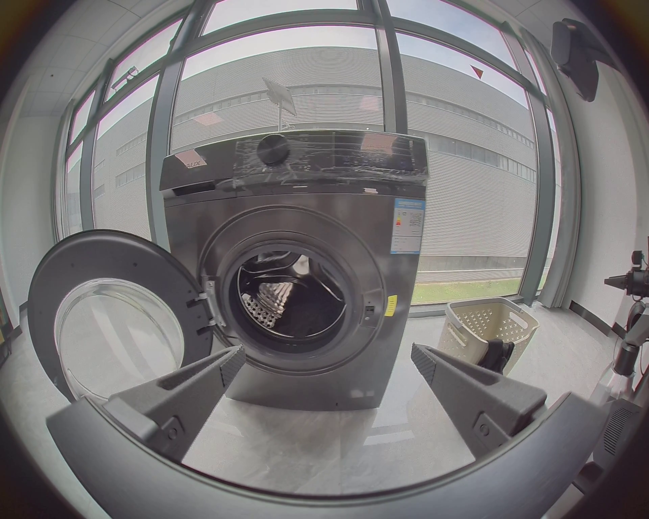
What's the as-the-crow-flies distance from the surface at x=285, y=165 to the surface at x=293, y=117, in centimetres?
77.2 cm
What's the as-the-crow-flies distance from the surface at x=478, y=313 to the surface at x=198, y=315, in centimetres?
101.2 cm
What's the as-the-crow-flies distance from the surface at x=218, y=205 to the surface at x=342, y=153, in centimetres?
26.2 cm
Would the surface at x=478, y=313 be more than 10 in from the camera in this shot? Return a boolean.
True
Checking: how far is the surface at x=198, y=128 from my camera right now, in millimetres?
780 mm
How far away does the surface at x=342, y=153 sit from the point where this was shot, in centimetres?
28.3 cm
